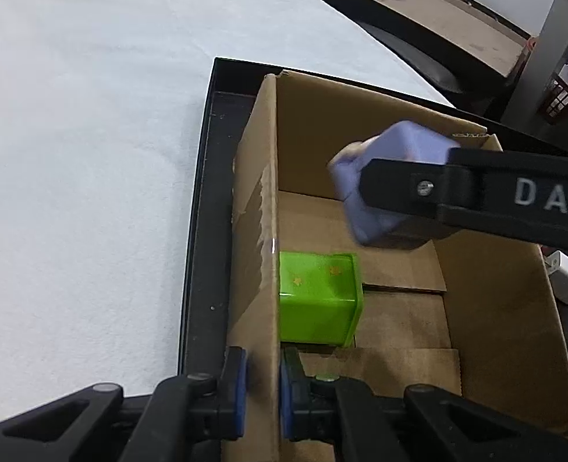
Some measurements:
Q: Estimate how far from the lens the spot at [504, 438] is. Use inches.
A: roughly 3 inches
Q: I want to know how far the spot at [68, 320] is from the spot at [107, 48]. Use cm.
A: roughly 28 centimetres
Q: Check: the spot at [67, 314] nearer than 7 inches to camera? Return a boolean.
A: false
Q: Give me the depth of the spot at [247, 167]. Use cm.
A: roughly 23 centimetres
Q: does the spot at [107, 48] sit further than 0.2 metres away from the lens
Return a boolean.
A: true
